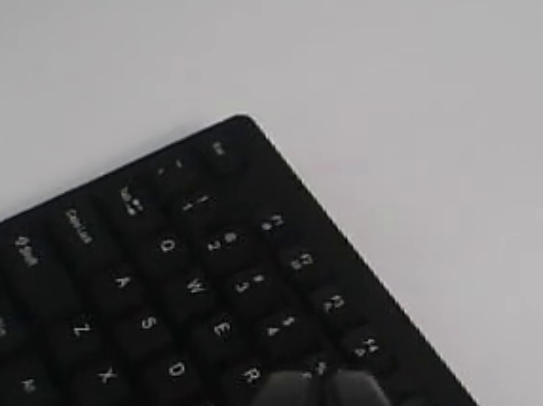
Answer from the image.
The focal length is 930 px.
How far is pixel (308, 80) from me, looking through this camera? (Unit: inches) That's 15 inches.
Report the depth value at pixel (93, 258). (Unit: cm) I'd say 31 centimetres.
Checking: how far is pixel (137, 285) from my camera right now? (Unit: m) It's about 0.31 metres away.
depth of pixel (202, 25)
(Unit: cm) 41 centimetres, roughly.
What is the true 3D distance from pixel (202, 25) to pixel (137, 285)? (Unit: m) It's about 0.15 metres.
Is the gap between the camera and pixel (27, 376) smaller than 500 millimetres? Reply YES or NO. YES
